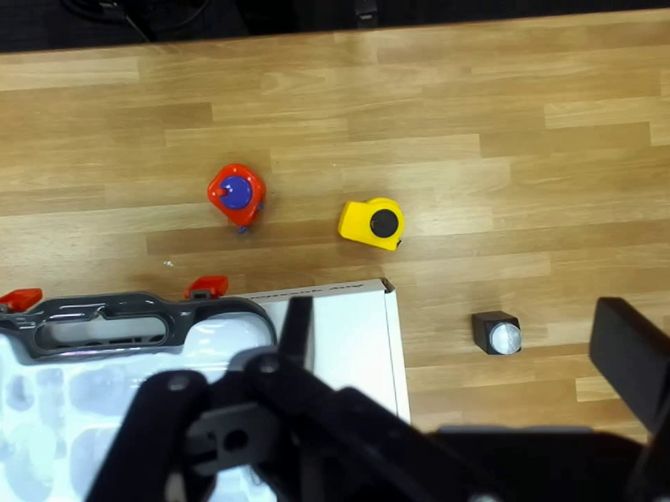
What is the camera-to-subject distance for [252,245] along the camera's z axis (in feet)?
1.849

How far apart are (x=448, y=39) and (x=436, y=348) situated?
1.105 feet

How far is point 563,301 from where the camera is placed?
21.81 inches

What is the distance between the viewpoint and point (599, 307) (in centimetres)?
15.4

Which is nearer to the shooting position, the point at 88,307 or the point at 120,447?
the point at 120,447

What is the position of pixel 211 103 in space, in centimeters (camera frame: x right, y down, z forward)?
(-13.2, -15.8, 55.8)

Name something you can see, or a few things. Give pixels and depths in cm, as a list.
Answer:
- red gadget (236, 193): 52.9 cm

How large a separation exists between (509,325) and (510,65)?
0.279 m

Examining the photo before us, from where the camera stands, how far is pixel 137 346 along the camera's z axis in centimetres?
41.9

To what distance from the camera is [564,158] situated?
547 mm

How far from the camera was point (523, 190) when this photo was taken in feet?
1.806

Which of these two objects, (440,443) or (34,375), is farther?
(34,375)

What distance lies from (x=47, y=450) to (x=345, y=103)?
42.2 centimetres

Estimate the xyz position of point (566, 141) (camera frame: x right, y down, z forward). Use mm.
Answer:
(252, -119, 547)

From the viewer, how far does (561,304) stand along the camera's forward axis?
554mm

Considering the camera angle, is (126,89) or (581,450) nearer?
(581,450)

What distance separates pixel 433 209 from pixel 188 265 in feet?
0.896

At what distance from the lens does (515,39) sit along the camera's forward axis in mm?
543
